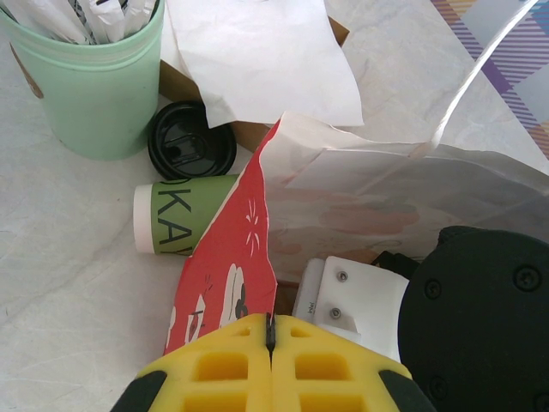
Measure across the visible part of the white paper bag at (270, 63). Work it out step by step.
True size: about 21.3 cm
Edge pixels: (167, 63), (347, 63)
Size in pixels = 347 - 167 = 180 px
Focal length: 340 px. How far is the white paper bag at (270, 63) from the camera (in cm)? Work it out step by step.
Depth = focal length * true size / size in pixels = 340 * 21.3 / 180 = 40.2 cm
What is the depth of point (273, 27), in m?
0.420
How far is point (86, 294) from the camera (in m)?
0.299
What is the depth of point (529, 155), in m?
0.577
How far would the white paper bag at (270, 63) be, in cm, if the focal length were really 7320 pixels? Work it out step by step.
Depth = focal length * true size / size in pixels = 7320 * 21.3 / 180 = 866.2 cm
